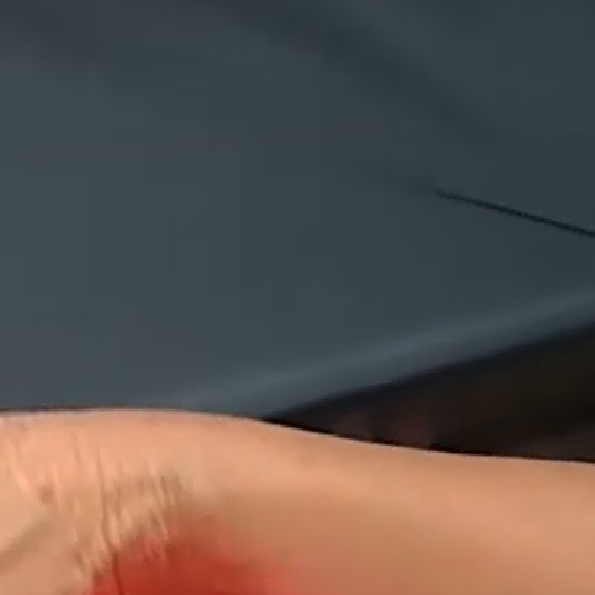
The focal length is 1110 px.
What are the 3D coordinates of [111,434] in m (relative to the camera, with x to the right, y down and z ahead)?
(-0.039, 0.029, 0.241)

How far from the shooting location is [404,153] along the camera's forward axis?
51.2 centimetres

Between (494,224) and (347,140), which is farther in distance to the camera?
(347,140)

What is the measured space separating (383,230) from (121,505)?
303mm

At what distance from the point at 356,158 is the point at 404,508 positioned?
0.985 feet

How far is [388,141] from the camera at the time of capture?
51.7cm

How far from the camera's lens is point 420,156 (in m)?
0.506

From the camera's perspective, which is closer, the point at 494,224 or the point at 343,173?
the point at 494,224

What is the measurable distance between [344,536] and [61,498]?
0.062 metres

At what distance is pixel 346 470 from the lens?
0.811 feet

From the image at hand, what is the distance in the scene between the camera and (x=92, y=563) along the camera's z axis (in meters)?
0.234

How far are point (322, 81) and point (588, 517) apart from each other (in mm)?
330

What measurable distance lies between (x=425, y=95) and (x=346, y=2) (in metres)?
0.064

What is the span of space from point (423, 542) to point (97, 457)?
74 mm

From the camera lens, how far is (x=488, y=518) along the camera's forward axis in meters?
0.251

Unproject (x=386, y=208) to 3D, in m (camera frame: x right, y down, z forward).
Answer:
(0.042, -0.042, 0.517)

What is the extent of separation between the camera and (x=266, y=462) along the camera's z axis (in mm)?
244

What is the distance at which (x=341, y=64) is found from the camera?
53.0 cm

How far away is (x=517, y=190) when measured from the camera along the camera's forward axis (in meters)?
0.470

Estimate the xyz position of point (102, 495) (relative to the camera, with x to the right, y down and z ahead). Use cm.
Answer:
(-4.0, 4.1, 23.4)
